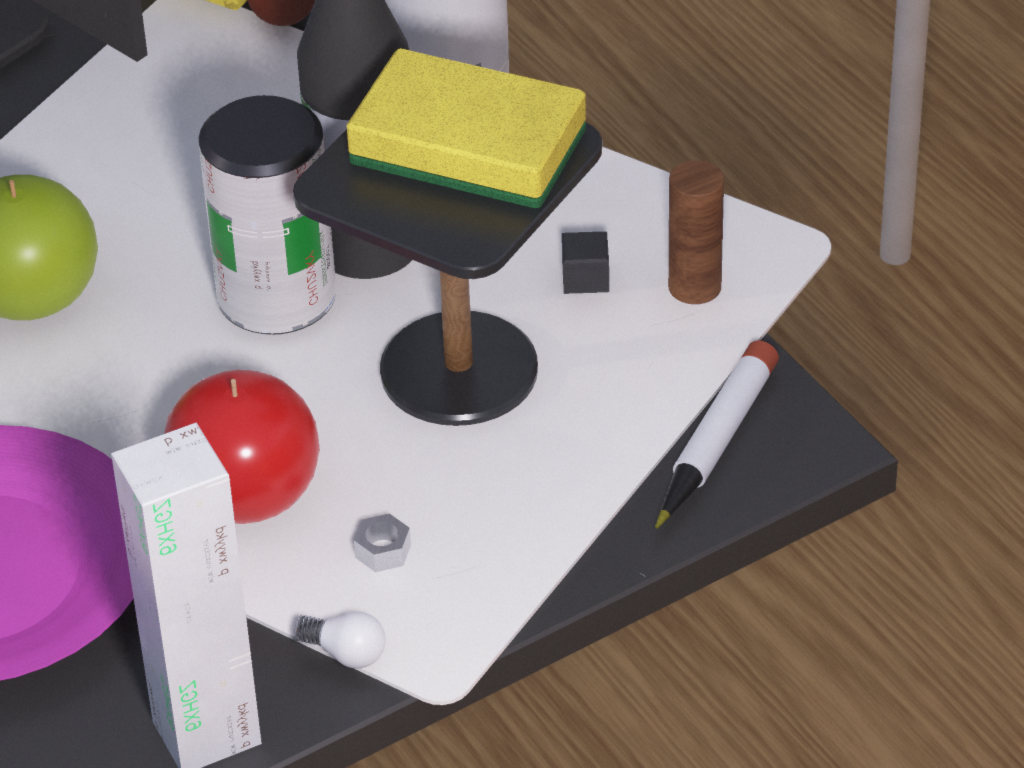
* **the sponge at (467, 128) camera distance (metres):** 1.7
* **camera range to the marker at (719, 425) (metres):** 1.8
* **the cylinder at (695, 232) z-depth (metres):** 1.8
* **measured depth of the can at (263, 216) (metres):** 1.8
* **camera proximity the surface at (748, 191) vs the surface at (499, 207):** surface at (499, 207)
